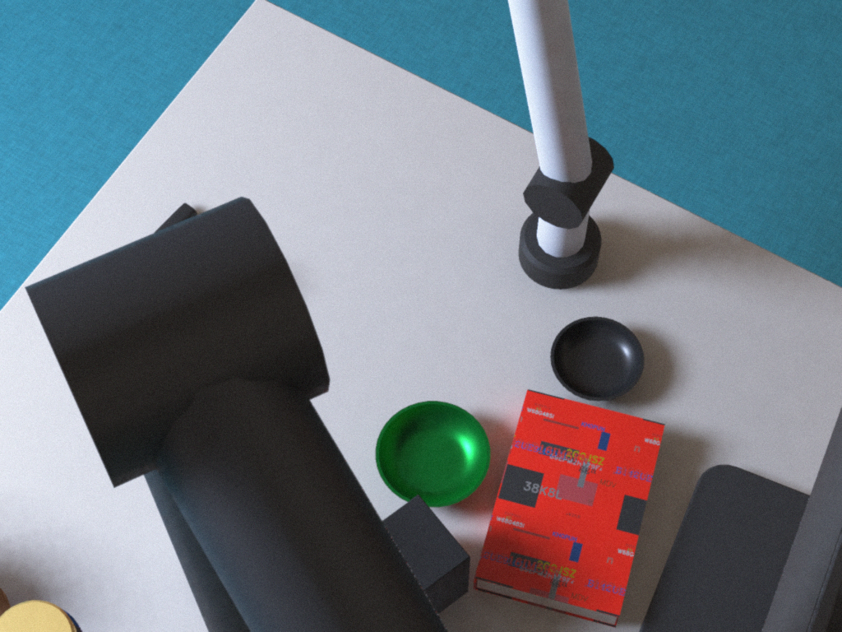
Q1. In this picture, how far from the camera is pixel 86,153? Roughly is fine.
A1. 8 ft

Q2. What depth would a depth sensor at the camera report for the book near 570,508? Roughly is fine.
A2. 4 ft

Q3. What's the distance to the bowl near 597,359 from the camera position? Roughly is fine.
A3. 5 ft

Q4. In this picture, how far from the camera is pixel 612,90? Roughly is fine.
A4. 8 ft

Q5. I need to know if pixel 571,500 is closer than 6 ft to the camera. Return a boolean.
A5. True

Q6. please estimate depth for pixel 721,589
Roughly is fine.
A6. 4 ft

